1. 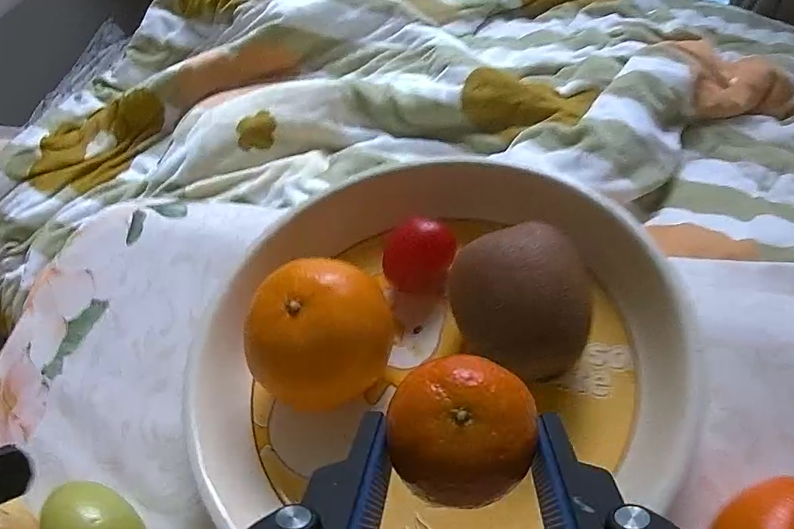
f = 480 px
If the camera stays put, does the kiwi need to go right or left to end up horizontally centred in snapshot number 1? left
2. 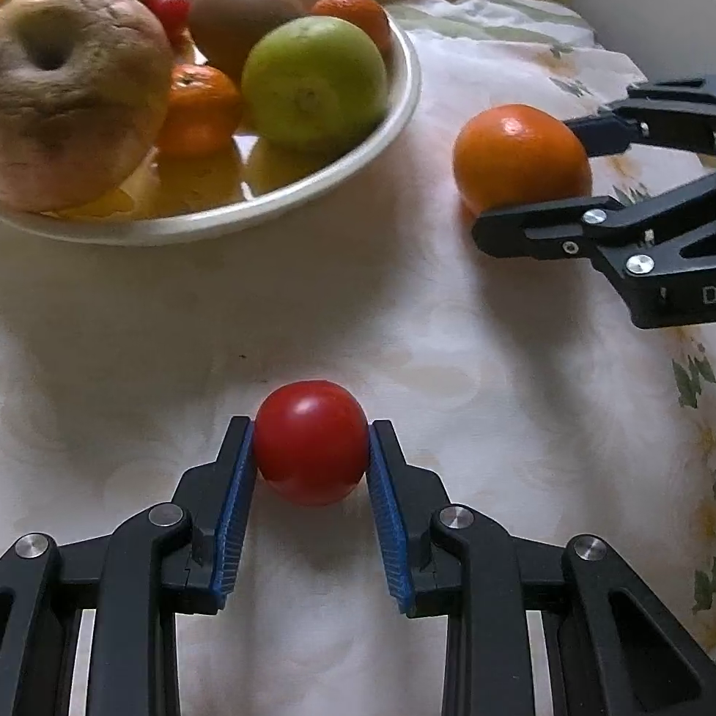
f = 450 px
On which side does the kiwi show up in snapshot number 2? left
